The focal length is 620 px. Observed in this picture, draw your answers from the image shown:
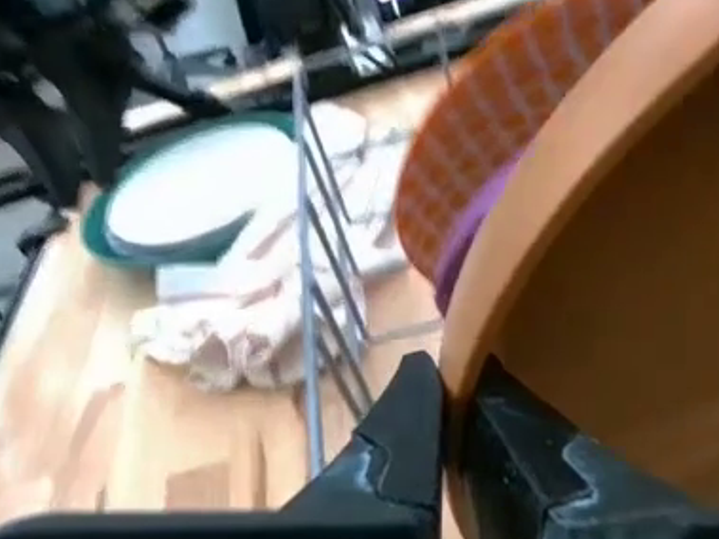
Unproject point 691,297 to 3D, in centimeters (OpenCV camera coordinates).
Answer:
(6.4, 0.5, 11.5)

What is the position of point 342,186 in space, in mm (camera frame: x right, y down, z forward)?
(-15, -74, 554)

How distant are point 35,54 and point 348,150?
303mm

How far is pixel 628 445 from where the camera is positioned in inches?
4.91

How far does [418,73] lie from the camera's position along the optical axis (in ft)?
2.536

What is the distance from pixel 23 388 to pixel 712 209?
0.553m

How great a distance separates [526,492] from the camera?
62 mm

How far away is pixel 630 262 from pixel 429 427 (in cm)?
5.8

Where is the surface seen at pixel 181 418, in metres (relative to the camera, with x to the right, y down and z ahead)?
(-0.129, 0.108, 0.446)

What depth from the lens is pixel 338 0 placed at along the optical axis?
0.706 meters

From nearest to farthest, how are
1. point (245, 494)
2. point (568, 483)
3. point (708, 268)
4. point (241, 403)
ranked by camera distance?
1. point (568, 483)
2. point (708, 268)
3. point (245, 494)
4. point (241, 403)

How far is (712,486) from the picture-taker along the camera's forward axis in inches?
4.93

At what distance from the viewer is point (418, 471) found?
0.064 metres

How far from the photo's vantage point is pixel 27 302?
0.624 m

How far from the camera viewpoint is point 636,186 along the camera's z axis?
0.102 m

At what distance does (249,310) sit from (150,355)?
0.086m

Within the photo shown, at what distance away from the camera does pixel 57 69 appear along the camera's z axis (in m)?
0.325

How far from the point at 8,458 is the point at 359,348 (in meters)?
0.279

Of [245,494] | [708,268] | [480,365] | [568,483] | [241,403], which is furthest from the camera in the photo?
[241,403]

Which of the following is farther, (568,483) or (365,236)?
(365,236)

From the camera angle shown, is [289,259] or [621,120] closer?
[621,120]

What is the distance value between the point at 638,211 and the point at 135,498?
39.2 cm

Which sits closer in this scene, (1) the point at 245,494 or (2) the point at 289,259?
(1) the point at 245,494
